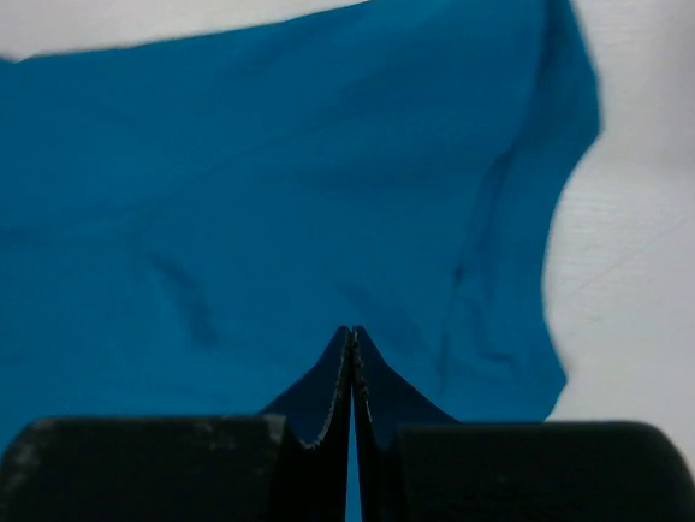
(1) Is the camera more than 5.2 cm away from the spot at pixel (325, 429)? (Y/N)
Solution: Y
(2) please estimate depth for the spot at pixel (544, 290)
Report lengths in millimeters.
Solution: approx. 247 mm
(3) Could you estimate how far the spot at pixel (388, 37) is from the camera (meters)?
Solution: approx. 0.212 m
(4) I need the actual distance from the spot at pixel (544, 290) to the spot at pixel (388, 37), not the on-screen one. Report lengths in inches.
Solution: approx. 5.8 in
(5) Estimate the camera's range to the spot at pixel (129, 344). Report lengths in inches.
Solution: approx. 12.2 in
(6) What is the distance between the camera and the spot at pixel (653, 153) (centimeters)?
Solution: approx. 21.3 cm
